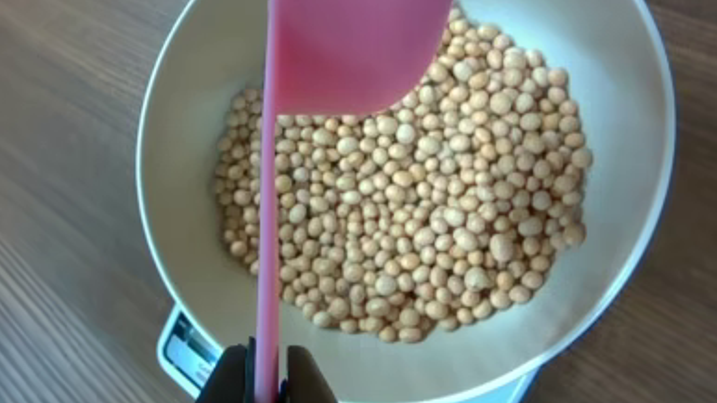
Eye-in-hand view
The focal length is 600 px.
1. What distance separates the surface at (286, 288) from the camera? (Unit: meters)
I'd estimate 0.232 metres.
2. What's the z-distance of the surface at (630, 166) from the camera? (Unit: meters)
That's 0.183 metres.
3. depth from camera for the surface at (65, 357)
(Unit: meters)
It's 0.337 metres away.
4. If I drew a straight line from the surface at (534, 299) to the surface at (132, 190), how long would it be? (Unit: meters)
Around 0.231 metres.
